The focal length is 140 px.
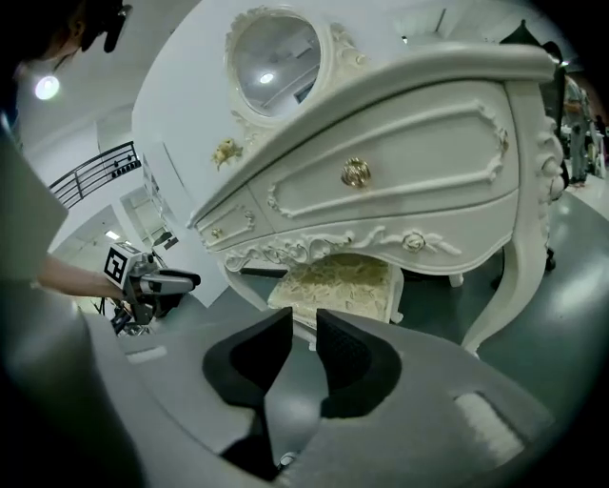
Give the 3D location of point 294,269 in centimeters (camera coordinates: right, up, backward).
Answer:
(-3.8, -10.0, -49.9)

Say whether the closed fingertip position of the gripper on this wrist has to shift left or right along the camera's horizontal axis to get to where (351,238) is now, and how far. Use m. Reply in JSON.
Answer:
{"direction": "right", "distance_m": 0.074}

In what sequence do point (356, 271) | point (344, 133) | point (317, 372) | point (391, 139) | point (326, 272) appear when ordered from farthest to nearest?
point (317, 372)
point (326, 272)
point (356, 271)
point (344, 133)
point (391, 139)

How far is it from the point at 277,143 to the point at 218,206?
258 millimetres

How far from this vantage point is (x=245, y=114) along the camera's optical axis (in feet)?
1.725

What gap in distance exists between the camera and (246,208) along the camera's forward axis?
11.88 inches

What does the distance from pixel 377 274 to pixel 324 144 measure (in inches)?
11.77

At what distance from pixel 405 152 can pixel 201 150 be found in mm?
1260

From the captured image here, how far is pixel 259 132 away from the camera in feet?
1.819

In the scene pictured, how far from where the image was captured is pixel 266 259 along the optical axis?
0.369m

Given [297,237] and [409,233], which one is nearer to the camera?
[409,233]

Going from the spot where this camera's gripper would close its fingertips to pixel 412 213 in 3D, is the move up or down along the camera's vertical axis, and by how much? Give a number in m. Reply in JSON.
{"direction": "up", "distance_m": 0.084}

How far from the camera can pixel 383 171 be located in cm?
13.0

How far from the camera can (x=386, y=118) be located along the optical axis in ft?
0.323

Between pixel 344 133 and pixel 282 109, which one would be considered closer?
pixel 344 133

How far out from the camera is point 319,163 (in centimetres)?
16.6

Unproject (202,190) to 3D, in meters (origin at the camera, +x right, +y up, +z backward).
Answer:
(-0.932, 0.457, -1.103)

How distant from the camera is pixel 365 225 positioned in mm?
183

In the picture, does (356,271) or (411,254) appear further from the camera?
(356,271)

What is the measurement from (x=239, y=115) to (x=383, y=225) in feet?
2.680

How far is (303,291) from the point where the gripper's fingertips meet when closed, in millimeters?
295

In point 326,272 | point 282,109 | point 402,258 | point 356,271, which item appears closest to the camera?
point 402,258

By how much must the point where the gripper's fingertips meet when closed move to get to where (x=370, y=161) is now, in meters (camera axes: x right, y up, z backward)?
(0.075, 0.135, -0.025)

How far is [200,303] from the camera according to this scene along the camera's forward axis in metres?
1.541

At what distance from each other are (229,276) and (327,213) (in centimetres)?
59.6

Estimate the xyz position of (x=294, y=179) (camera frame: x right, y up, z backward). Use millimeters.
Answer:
(-16, 90, -202)

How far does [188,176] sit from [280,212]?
1.482 metres
